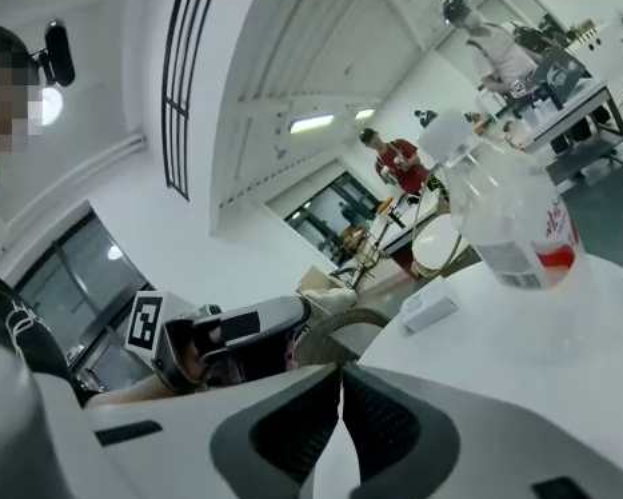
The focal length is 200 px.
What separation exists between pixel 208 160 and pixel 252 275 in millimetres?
1791

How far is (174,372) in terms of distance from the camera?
5.44 inches

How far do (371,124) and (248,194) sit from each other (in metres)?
4.026

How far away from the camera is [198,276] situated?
2.889 meters

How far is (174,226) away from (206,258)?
2.523 feet

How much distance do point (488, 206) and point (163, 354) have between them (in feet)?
0.867

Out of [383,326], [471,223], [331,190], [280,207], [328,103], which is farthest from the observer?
[331,190]

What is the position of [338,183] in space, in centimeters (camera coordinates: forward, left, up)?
(547.0, -70.8, 184.2)

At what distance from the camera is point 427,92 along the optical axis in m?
3.962

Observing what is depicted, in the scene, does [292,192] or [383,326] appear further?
[292,192]

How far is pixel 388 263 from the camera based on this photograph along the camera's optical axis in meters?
3.305

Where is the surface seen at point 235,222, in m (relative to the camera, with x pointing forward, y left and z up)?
(3.492, 1.327, 0.481)

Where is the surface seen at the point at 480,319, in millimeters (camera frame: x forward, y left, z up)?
(210, -232, -95)

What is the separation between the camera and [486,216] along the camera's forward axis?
0.091m

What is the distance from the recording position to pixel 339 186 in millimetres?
5451

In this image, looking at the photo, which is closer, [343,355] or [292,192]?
[343,355]

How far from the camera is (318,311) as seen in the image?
2732 millimetres

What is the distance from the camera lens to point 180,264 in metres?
2.853

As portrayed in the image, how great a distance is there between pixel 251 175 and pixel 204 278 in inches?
73.96

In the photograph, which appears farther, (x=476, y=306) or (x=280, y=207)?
(x=280, y=207)

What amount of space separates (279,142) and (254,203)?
120.8 centimetres

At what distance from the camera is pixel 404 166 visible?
1650mm

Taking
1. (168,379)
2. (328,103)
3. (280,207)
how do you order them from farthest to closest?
(280,207) > (328,103) > (168,379)
